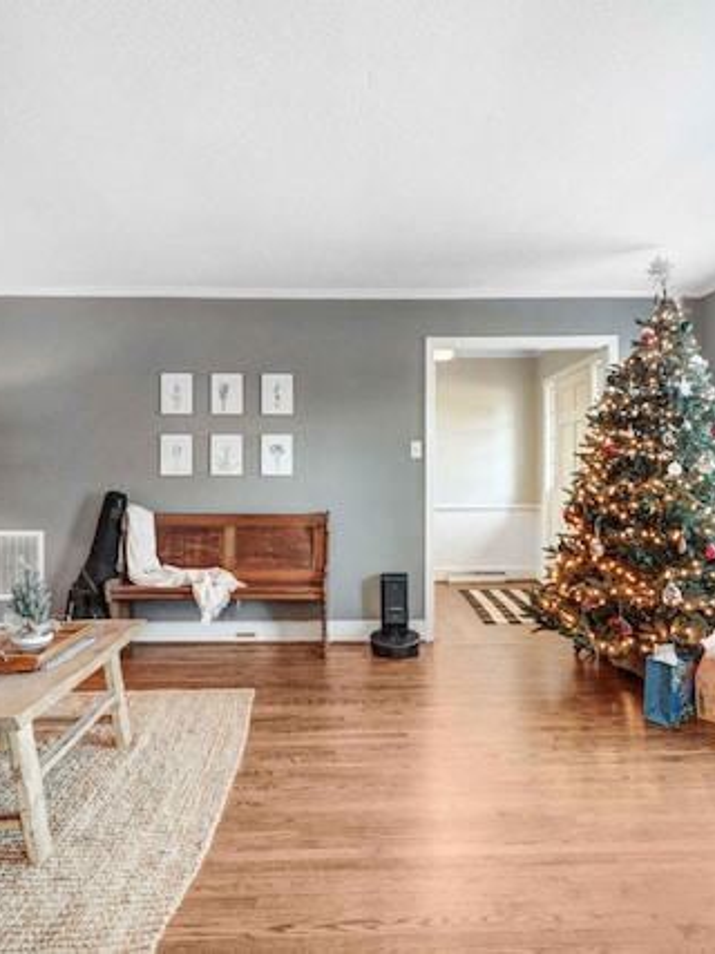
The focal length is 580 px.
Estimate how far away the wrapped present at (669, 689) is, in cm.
280.3
